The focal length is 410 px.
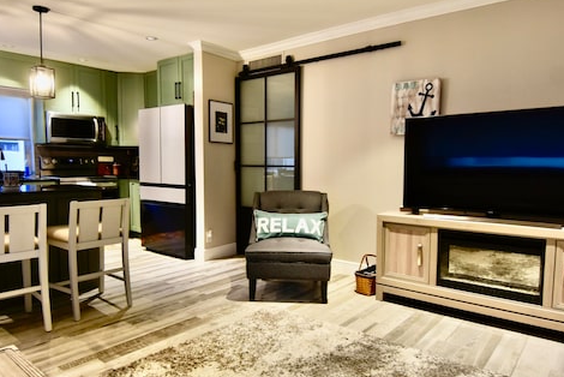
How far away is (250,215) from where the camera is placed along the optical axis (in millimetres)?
5155

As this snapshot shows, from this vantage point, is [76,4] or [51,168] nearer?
[76,4]

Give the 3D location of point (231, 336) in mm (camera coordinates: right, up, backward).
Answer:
(-338, -983, -2694)

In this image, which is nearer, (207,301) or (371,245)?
(207,301)

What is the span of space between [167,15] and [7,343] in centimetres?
298

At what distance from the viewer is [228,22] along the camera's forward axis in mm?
4049

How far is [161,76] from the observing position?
5.45 meters

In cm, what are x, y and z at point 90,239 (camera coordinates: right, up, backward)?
(-144, -38, -307)

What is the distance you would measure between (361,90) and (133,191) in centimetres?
371

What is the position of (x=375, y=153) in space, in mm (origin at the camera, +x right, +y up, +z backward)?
(908, 342, -4031)

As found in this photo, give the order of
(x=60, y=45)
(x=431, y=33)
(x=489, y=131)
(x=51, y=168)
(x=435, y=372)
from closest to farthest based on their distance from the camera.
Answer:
1. (x=435, y=372)
2. (x=489, y=131)
3. (x=431, y=33)
4. (x=60, y=45)
5. (x=51, y=168)

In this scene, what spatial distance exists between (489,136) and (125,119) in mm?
5170

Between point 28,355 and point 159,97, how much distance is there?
373 cm

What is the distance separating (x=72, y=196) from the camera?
3483 millimetres

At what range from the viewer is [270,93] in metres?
4.91

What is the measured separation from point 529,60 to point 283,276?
2.54m

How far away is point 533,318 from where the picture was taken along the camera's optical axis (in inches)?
109

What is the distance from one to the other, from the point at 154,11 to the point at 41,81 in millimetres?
1161

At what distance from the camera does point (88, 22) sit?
4095 mm

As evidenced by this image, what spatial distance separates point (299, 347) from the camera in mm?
2541

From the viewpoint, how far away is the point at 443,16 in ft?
11.8

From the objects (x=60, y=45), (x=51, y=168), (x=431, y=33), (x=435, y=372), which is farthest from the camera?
(x=51, y=168)

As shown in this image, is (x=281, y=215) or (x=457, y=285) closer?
(x=457, y=285)
